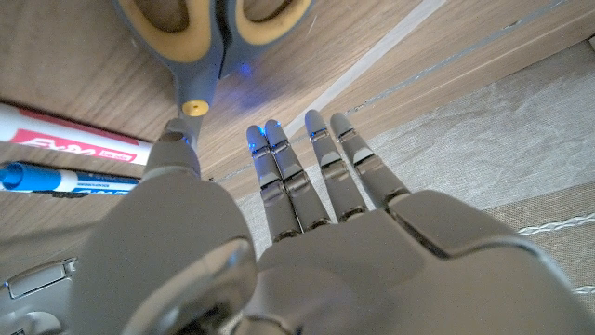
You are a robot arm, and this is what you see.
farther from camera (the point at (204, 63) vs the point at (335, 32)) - The point at (335, 32)
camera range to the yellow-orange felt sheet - Not found
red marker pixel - (75, 143)
